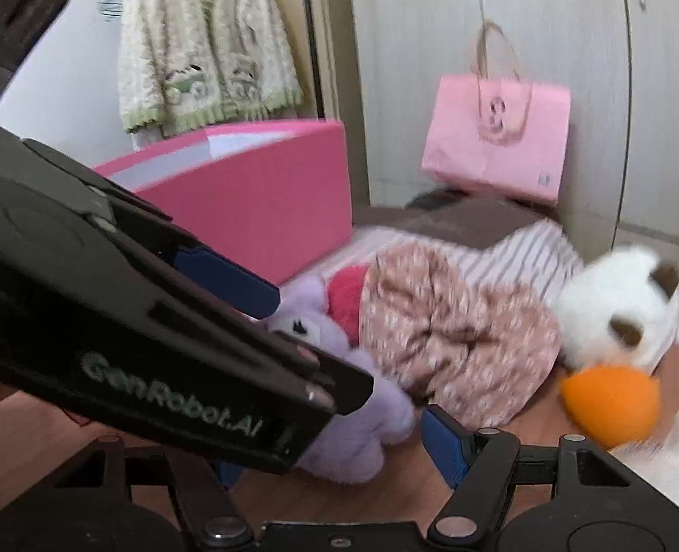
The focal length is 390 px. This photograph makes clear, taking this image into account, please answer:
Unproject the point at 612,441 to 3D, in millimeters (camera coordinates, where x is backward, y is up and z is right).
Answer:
(-133, -70, 124)

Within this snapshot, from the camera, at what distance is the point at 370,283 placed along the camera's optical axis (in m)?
0.202

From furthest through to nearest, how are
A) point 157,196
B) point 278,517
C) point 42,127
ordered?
1. point 42,127
2. point 157,196
3. point 278,517

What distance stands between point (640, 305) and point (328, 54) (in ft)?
4.040

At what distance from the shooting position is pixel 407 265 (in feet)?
0.662

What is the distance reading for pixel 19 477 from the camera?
0.480 ft

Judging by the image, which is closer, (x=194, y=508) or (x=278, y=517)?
(x=194, y=508)

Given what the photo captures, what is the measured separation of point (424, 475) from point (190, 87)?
111.9 cm

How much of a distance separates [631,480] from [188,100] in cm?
117.2

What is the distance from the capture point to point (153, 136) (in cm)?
98.6

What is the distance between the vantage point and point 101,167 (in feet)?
1.102

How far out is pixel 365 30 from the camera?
91.6 centimetres

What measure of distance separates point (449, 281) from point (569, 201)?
2.747 ft

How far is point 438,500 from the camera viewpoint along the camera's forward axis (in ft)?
0.453

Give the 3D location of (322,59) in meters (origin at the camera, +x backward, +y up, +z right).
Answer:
(-1.143, 0.714, -0.053)

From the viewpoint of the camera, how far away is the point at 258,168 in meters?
0.256

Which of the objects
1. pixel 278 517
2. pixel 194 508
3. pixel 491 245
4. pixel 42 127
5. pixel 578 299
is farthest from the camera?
pixel 42 127

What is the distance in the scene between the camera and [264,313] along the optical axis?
18.2 centimetres

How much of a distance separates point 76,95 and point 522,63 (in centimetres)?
153.6

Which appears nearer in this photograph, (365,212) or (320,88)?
(365,212)

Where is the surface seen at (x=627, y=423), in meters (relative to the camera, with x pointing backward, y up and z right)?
(-0.127, -0.059, 0.127)

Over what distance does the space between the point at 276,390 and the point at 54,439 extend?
8.17 inches
